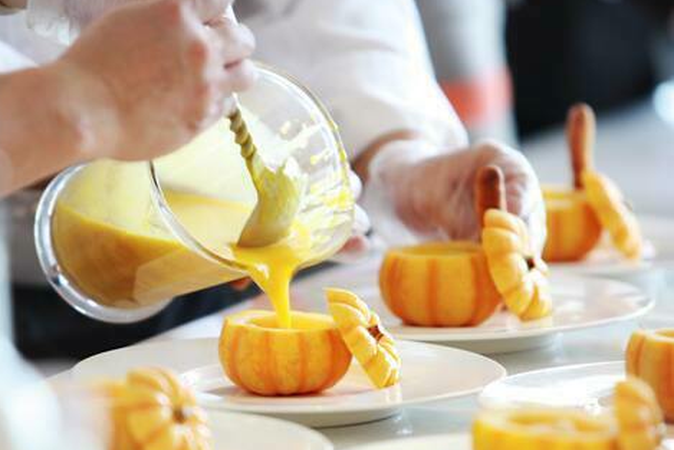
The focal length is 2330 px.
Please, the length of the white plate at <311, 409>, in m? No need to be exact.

0.3

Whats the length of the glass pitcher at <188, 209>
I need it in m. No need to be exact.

0.2

